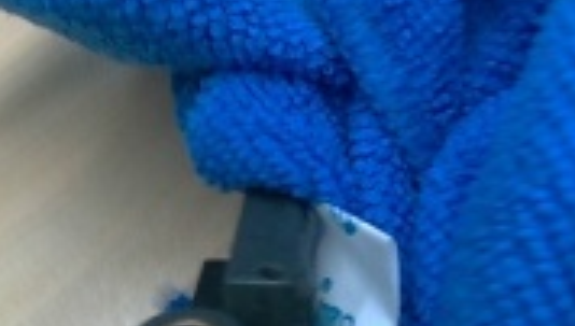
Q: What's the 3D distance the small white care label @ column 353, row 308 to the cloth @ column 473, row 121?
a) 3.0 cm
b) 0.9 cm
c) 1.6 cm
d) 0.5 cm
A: a
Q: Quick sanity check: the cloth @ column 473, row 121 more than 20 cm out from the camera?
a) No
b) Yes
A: a
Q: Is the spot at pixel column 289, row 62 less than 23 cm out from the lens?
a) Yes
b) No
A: a
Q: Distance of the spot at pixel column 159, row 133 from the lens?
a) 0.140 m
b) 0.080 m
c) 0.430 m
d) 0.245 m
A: a
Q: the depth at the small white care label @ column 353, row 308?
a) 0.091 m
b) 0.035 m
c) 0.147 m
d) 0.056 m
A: a
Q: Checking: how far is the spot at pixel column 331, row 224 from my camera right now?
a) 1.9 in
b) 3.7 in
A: b
